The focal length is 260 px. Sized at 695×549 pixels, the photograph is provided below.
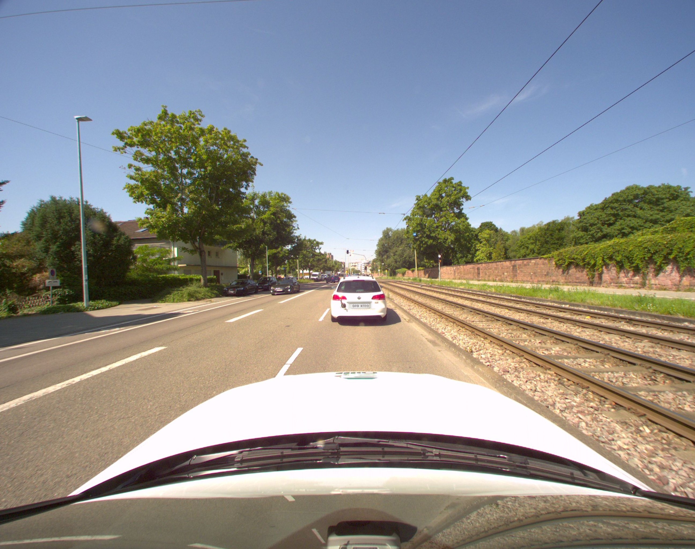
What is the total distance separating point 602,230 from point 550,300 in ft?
198

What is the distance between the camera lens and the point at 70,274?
15.0 meters

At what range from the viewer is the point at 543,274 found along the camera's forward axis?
65.1ft

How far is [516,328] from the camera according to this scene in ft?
23.0

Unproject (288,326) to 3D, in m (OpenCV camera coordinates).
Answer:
(-1.87, 1.55, 7.59)

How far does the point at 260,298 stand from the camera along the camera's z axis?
716 inches

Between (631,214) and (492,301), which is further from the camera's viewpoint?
(631,214)

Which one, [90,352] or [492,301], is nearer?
[90,352]

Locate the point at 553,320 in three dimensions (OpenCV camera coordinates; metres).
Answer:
(5.96, 1.40, 7.72)

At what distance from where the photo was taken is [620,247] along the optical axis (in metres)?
13.8

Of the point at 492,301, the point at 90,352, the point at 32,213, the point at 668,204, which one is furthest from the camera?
the point at 668,204

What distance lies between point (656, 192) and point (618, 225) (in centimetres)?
825

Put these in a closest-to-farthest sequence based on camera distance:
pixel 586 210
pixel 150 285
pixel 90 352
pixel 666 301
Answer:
pixel 90 352 < pixel 666 301 < pixel 150 285 < pixel 586 210

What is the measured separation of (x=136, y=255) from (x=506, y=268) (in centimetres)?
3125

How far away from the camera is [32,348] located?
645cm

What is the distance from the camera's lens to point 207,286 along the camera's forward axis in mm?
22929

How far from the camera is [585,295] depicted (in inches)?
407

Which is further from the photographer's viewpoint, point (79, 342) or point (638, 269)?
point (638, 269)

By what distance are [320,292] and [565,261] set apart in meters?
18.1

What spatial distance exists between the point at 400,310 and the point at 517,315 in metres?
4.03

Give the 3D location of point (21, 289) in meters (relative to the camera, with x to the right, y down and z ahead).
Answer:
(-21.35, 1.04, 16.80)

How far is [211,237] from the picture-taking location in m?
22.1

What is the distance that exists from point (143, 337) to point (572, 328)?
11.0 m
